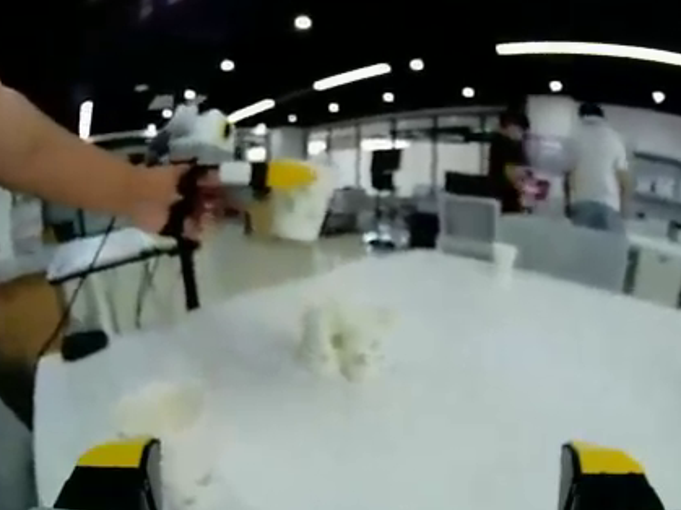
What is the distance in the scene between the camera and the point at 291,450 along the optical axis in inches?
11.77

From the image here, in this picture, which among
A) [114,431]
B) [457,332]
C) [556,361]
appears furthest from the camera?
[457,332]

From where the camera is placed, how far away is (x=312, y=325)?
1.454ft

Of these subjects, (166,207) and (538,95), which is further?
(538,95)

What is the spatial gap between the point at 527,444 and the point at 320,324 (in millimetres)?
293

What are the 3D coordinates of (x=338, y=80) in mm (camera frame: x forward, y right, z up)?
(4621, -48, 2594)

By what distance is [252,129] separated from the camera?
592.1cm

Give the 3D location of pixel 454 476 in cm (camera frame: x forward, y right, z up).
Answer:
(25.4, 10.4, -20.1)

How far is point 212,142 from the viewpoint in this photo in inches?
14.50

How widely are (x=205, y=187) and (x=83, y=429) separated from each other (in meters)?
0.33

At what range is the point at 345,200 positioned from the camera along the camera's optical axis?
20.194 feet

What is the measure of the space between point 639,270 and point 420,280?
2.20m

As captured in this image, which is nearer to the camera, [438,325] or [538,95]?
[438,325]

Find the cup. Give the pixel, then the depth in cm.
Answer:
(299, 210), 35.8 cm

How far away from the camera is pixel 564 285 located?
33.35 inches

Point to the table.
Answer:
(470,436)

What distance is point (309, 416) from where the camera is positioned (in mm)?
355

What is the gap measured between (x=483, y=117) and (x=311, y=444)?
6.08m

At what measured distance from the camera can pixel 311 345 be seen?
1.472 feet
